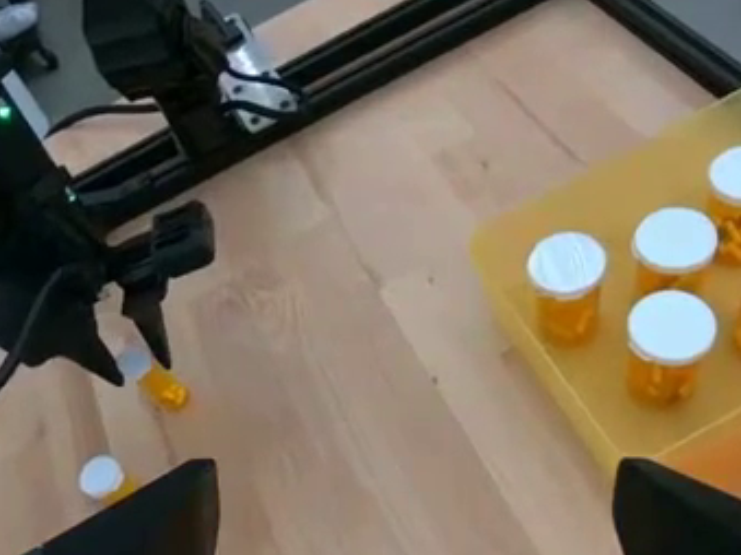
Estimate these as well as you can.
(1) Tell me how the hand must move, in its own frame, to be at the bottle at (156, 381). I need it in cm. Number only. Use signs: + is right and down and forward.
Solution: [-14.6, 13.1, 36.8]
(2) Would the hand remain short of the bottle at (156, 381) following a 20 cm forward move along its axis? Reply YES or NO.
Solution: YES.
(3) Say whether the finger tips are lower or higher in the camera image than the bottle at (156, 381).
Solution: Lower.
